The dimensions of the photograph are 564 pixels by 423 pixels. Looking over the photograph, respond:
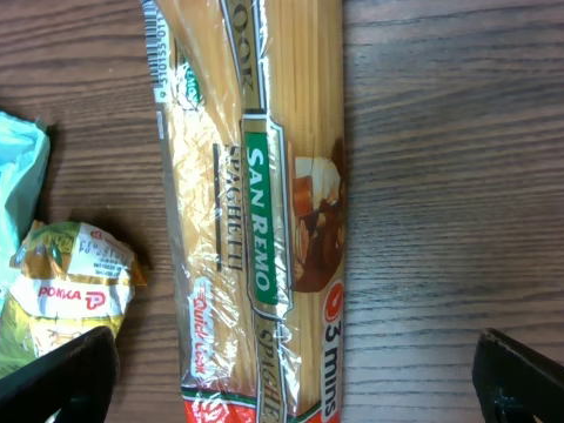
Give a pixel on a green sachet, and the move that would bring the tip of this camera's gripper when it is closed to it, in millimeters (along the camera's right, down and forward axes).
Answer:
(61, 293), offset (-105, 4, 85)

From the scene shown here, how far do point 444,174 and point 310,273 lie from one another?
0.244ft

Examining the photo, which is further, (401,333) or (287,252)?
(401,333)

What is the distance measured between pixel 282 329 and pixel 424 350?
0.087 metres

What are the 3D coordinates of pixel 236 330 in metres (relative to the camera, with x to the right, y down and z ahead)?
(-0.020, 0.052, 0.167)

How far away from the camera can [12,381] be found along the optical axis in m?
0.067

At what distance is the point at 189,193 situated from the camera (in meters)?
0.160

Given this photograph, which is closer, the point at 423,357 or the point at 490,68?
the point at 490,68

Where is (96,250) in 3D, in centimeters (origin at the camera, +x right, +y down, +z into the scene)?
(-9.0, 1.9, 18.7)

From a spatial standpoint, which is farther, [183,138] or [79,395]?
[183,138]

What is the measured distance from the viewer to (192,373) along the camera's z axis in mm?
178

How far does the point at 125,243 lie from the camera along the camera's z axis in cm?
20.9

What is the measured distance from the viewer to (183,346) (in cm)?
17.8

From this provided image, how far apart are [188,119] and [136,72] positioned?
59 mm

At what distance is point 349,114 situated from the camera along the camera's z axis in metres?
0.167

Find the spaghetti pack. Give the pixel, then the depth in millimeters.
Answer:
[256,212], 143 millimeters

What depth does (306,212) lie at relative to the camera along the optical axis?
141 mm

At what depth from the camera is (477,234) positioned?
0.556ft

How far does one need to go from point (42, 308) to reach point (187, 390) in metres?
0.077

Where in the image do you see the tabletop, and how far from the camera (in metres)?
(509,140), 0.154 metres
